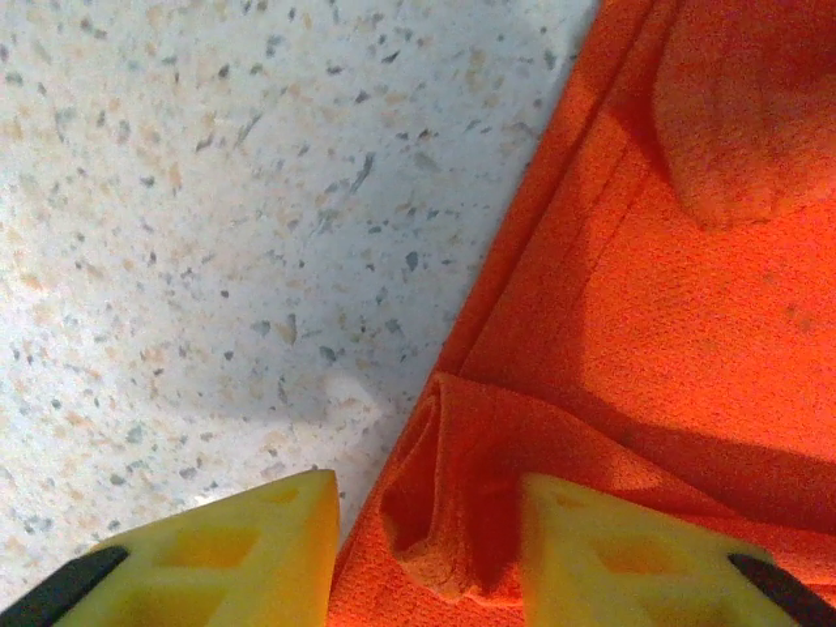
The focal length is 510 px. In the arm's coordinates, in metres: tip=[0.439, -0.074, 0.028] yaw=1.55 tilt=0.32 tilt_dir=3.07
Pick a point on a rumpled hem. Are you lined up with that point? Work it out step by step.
Rumpled hem: at (481, 444)
Going straight down, the gripper lands at: (424, 499)
Error right in the image ~ 0.011 m
Error up in the image ~ 0.009 m
Image right, in the arm's axes = (cos(yaw), sin(yaw)) = (cos(1.55), sin(1.55)) = (0.021, 1.000)
Image up, in the arm's axes = (-sin(yaw), cos(yaw)) = (-1.000, 0.021)
Move = error right * image right + error up * image up = 0.011 * (0.021, 1.000) + 0.009 * (-1.000, 0.021) = (-0.009, 0.011) m
New position = tip + move = (0.439, -0.074) + (-0.009, 0.011) = (0.430, -0.063) m
Length of the move = sqrt((-0.009)**2 + 0.011**2) = 0.014 m
Lined up (within 0.02 m)? 0.014 < 0.02, so yes
